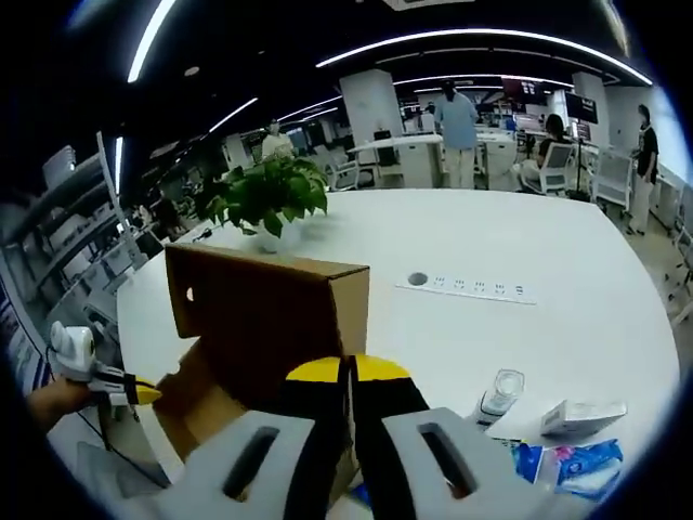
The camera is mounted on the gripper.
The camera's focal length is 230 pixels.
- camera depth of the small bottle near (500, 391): 13 centimeters
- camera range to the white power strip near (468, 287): 39 centimeters
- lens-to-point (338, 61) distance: 337 centimeters
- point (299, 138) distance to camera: 558 centimeters
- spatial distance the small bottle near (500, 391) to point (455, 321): 21 centimeters
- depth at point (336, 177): 294 centimeters
